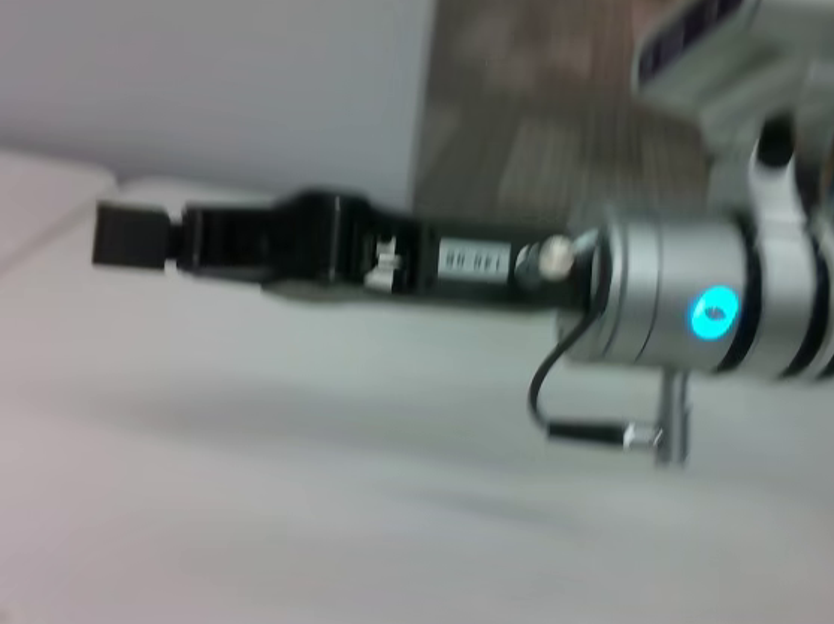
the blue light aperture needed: 17mm.
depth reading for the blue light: 280mm.
